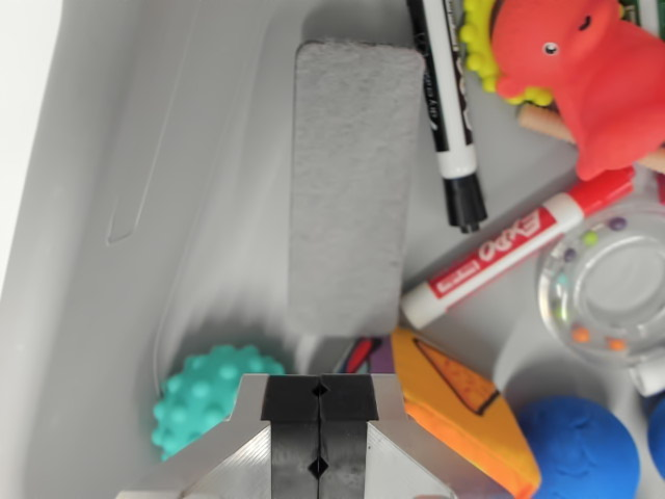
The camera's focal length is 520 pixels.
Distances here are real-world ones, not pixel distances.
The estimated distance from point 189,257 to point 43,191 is 12.2 cm.
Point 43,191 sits 14.6 cm from the camera.
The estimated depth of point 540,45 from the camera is 20.4 cm.
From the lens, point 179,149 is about 19.2 cm away.
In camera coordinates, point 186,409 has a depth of 23.1 cm.
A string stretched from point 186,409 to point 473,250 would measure 15.4 cm.
